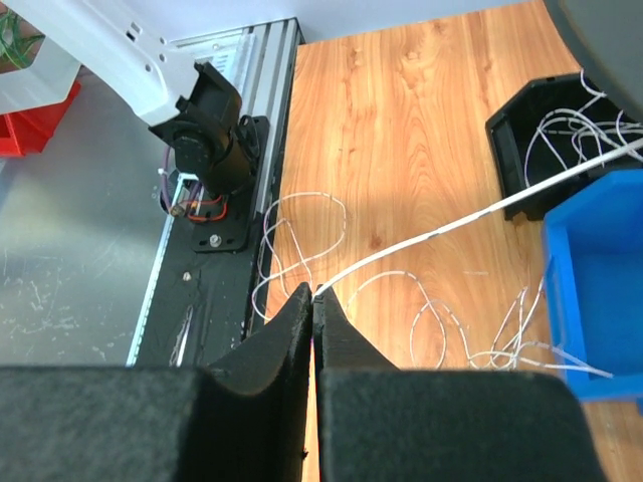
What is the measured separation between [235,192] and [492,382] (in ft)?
1.658

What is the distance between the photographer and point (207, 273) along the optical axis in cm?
49.0

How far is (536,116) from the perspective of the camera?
0.421 meters

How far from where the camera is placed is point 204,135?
1.374ft

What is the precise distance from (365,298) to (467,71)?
1.052 feet

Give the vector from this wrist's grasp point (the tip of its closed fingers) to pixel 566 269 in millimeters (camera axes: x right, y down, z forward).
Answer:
(194, 4, 184)

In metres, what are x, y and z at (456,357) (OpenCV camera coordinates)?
(0.120, 0.103, 0.379)

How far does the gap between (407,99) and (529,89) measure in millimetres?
165

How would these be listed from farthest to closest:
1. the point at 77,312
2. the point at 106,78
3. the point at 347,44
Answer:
the point at 347,44, the point at 77,312, the point at 106,78

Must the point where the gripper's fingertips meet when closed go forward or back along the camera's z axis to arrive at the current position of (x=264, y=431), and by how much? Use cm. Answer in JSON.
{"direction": "back", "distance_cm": 9.9}

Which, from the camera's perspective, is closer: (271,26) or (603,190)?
(603,190)

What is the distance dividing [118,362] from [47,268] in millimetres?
190

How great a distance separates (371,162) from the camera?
1.662 feet

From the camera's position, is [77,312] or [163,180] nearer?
[77,312]

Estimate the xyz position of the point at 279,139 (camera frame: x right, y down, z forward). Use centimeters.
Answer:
(-5.6, -13.8, 58.5)

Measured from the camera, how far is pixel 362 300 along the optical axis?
0.428 meters

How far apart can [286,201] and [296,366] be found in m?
0.442

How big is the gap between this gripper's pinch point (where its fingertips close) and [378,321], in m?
0.277

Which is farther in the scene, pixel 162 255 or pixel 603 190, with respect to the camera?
pixel 162 255

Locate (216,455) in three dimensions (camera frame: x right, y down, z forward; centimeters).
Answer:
(-0.9, 1.9, 3.9)

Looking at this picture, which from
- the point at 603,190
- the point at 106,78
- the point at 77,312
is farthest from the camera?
the point at 77,312

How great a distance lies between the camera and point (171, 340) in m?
0.462

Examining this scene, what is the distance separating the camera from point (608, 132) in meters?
0.391

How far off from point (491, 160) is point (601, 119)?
0.107m

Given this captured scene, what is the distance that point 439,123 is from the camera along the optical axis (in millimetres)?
506

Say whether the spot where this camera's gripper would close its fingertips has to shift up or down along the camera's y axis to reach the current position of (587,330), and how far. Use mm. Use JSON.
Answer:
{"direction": "down", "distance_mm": 57}

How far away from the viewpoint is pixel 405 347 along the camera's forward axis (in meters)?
0.395
